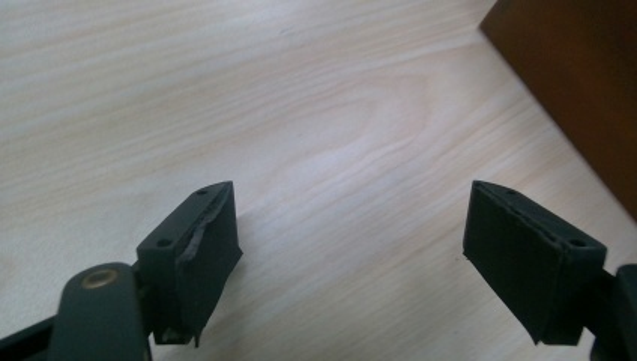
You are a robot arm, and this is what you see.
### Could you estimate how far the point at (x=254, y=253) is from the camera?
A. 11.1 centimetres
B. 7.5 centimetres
A

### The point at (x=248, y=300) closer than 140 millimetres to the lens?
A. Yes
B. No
A

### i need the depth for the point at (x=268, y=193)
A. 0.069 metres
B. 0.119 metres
B

